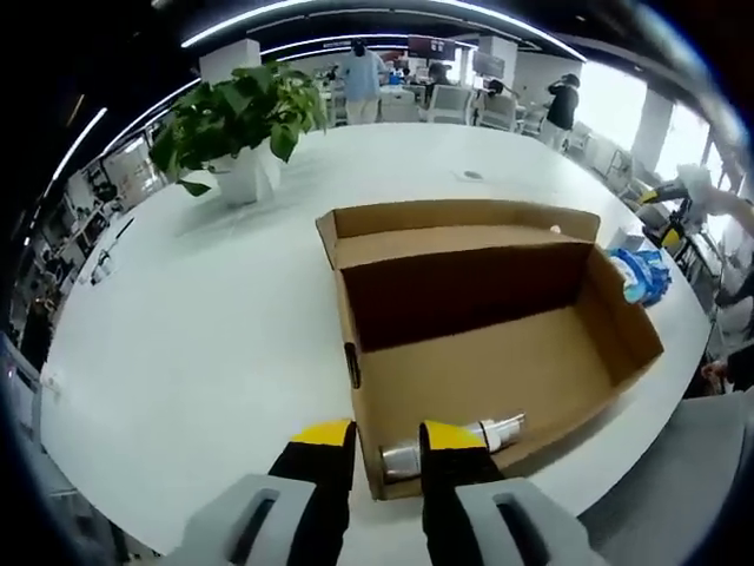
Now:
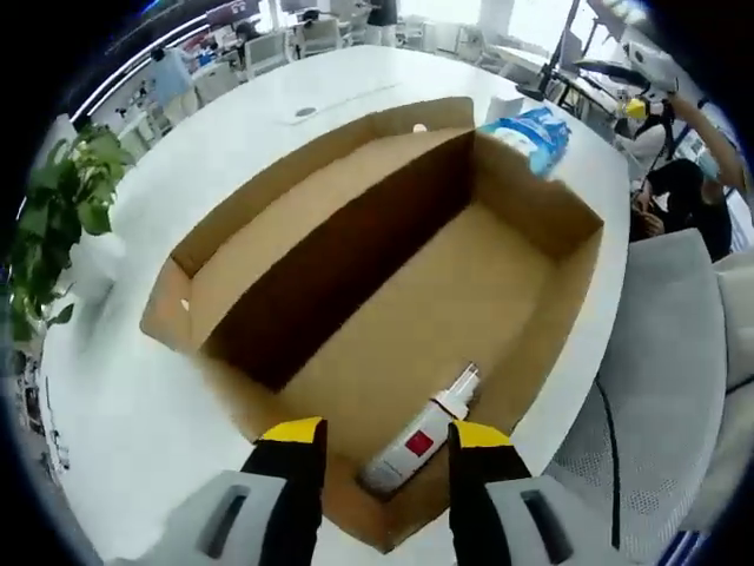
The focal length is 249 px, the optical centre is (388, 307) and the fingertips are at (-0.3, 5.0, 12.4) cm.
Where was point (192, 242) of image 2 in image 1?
[352, 214]
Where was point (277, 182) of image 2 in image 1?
[432, 215]
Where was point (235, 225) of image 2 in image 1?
[389, 226]
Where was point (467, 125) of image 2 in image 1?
[590, 239]
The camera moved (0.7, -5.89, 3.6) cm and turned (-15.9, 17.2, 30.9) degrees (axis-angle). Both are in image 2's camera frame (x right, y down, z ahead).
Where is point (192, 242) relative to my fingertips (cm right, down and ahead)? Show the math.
In image 1: (352, 214)
Lens distortion: too large to triangulate
Depth by eye ~ 19.2 cm
Right of the camera ~ -20.3 cm
Down from the camera ~ -6.8 cm
From the fingertips = (right, down, depth) - fingertips = (-20.3, -6.8, 19.2) - (-0.3, 5.0, 12.4) = (-20.0, -11.8, 6.8) cm
Between the fingers? no
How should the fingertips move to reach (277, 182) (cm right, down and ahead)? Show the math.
In image 1: (432, 215)
Lens distortion: too large to triangulate
Depth by eye ~ 23.2 cm
Right of the camera ~ -12.4 cm
Down from the camera ~ -14.0 cm
From the fingertips = (right, down, depth) - fingertips = (-12.4, -14.0, 23.2) - (-0.3, 5.0, 12.4) = (-12.1, -19.0, 10.8) cm
Between the fingers? no
